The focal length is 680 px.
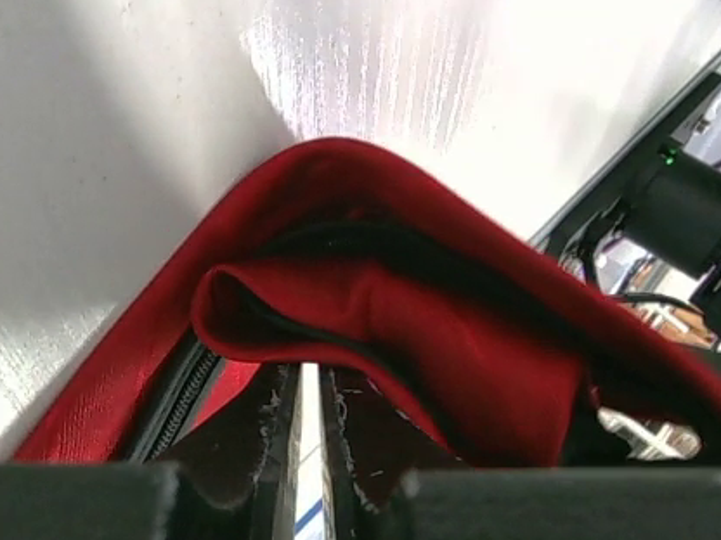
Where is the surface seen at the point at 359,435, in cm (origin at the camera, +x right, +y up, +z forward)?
(0.0, -2.2, 9.0)

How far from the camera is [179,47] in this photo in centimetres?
9.2

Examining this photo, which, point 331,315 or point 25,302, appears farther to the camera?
point 331,315

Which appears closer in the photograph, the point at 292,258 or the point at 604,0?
the point at 292,258

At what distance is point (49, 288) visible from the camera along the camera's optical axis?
9.9cm

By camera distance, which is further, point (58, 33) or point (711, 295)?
point (711, 295)

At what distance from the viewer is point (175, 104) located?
97 mm

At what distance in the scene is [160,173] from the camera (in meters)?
0.10

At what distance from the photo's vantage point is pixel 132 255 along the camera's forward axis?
0.11m

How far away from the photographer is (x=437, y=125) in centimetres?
17.5

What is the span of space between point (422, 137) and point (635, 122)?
0.25m

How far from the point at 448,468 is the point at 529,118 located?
0.567ft

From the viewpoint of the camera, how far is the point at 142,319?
11.8 centimetres

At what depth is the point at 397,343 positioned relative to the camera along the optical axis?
0.404ft

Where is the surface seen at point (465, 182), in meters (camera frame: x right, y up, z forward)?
(0.033, 0.028, 0.218)

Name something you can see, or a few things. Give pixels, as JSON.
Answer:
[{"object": "red tie", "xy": [448, 310]}]

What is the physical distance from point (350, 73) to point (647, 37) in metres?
0.21
